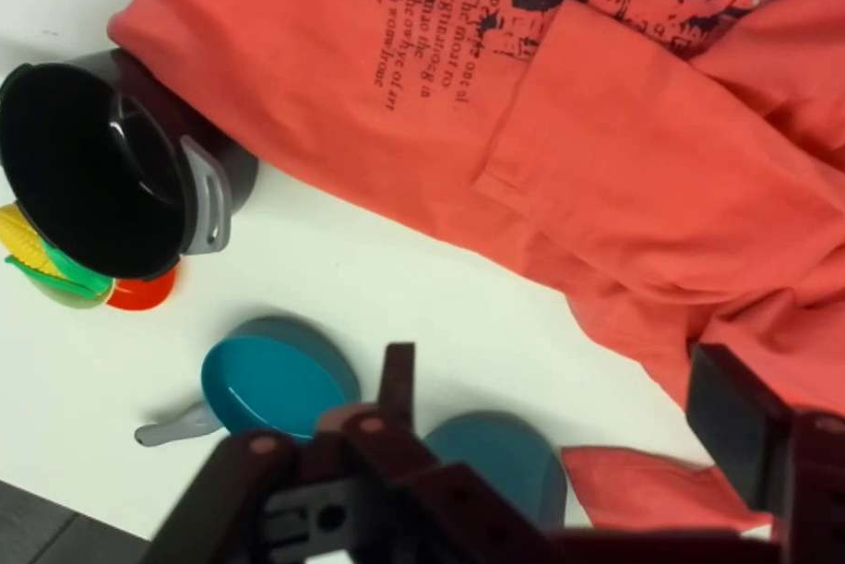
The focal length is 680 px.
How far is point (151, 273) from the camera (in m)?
0.36
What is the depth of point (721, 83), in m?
0.31
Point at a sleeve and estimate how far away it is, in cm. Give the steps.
Position in the image: (641, 166)
Opposite edges: (519, 86), (802, 271)
Size in the image = √((802 − 519)² + (271 − 86)²) = 338 px
Physical size ≈ 16.8 cm
Depth = focal length × physical size ÷ size in the image = 680 × 16.8 ÷ 338 = 33.8 cm
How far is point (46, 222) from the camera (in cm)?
36.8
